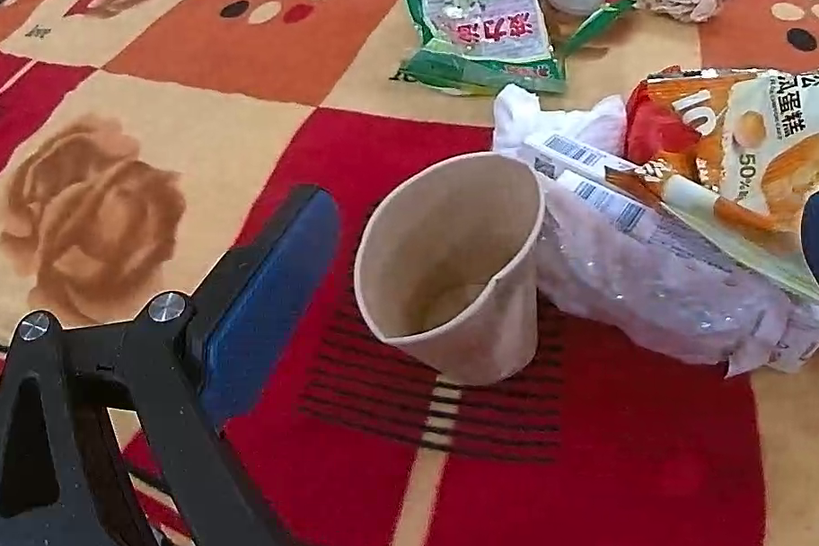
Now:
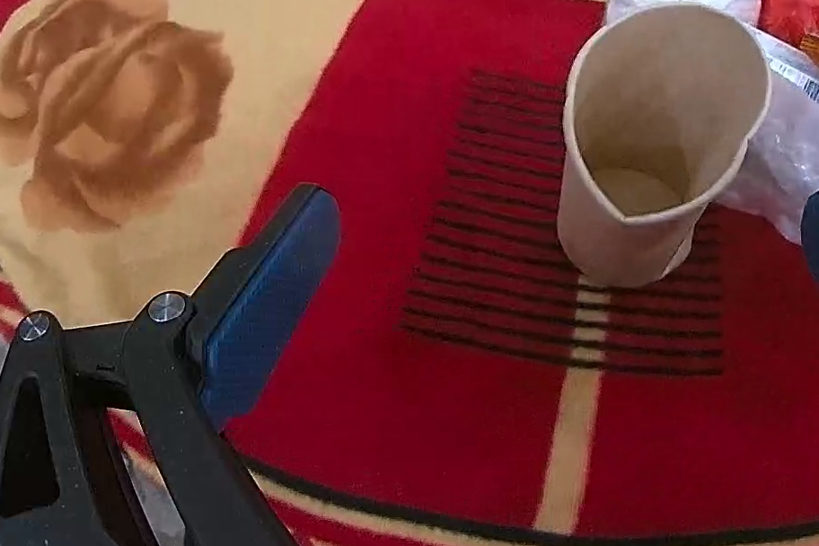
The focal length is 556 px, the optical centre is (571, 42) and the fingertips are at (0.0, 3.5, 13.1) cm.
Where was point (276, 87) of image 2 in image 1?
[217, 218]
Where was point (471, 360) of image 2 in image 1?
[347, 437]
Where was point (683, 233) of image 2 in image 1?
[508, 342]
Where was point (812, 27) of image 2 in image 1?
[657, 146]
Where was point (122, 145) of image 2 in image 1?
[104, 263]
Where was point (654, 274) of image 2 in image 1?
[495, 376]
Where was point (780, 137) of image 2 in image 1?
[593, 262]
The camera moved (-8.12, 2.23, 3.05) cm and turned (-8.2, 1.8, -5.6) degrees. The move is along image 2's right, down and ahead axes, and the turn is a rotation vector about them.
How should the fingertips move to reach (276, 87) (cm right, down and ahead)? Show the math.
Match in image 1: (217, 218)
Lens distortion: too large to triangulate
Depth ≈ 23.6 cm
Right of the camera ≈ -14.0 cm
Down from the camera ≈ 2.1 cm
Offset = (right, down, depth) − fingertips = (-14.0, 2.1, 23.6) − (0.0, 3.5, 13.1) = (-14.0, -1.4, 10.5) cm
Between the fingers? no
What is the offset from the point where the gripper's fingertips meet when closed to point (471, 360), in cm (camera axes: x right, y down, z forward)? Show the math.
Match in image 1: (347, 437)
Lens distortion: too large to triangulate
Depth ≈ 16.3 cm
Right of the camera ≈ -3.3 cm
Down from the camera ≈ 10.7 cm
Offset = (right, down, depth) − fingertips = (-3.3, 10.7, 16.3) − (0.0, 3.5, 13.1) = (-3.3, 7.2, 3.2) cm
Between the fingers? no
